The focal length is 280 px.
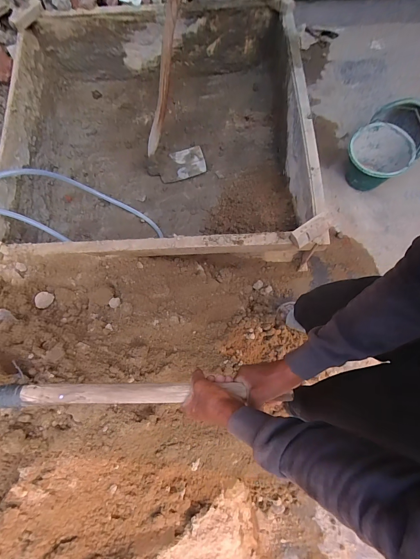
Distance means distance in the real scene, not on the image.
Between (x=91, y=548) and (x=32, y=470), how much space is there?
0.216 metres

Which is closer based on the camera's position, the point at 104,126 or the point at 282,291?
the point at 282,291

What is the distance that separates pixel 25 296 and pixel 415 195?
1634 mm

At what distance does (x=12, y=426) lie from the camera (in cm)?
54.9

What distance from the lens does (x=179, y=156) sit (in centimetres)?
140.3

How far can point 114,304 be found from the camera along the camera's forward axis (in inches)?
32.84

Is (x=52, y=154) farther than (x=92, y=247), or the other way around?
(x=52, y=154)

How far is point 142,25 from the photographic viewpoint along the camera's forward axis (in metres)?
1.362

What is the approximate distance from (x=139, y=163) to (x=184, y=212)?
0.355 meters

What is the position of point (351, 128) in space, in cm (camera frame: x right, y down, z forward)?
(72.8, -76.1, 148.6)

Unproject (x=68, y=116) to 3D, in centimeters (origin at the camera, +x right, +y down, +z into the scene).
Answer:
(-70.8, -80.5, 148.1)

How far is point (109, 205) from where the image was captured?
134.6cm

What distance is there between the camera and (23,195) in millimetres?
1160

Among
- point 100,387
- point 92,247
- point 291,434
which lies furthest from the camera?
point 92,247

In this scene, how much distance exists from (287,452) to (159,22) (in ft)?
5.694

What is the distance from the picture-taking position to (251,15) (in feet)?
4.428

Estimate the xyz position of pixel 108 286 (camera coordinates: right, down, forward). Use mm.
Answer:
(-309, 28, 847)

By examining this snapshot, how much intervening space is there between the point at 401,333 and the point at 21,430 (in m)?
0.688

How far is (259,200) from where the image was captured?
1203 millimetres

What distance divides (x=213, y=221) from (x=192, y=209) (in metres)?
0.126

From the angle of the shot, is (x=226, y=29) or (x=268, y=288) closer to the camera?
(x=268, y=288)

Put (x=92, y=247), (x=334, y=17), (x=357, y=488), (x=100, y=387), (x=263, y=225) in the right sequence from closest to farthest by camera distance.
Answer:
1. (x=357, y=488)
2. (x=100, y=387)
3. (x=92, y=247)
4. (x=263, y=225)
5. (x=334, y=17)

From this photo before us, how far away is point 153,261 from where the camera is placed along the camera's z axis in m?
1.000
